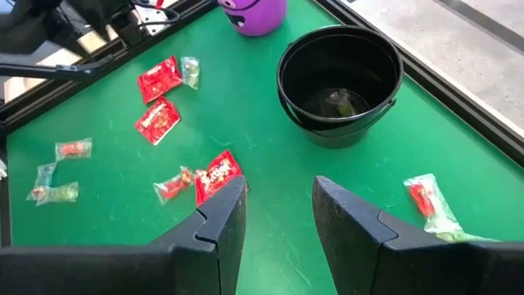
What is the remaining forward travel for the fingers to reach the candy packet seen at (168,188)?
11 inches
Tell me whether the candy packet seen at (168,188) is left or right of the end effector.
left
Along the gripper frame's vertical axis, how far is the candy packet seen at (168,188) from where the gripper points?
6 inches down
